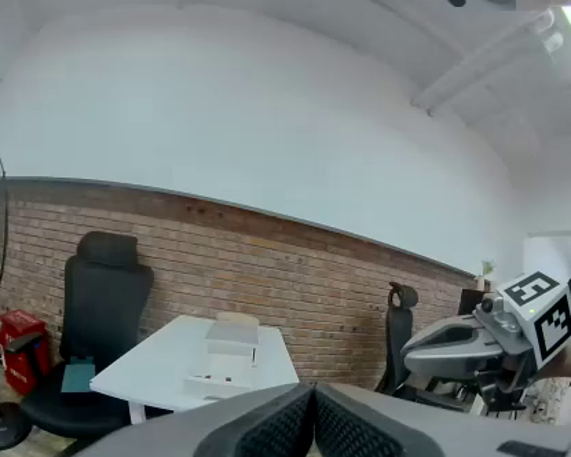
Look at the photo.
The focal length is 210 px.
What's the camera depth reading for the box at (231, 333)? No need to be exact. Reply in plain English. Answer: Maybe 73 cm.
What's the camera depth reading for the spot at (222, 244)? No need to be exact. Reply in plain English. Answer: Maybe 123 cm.
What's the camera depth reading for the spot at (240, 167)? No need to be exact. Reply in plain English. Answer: Maybe 118 cm.
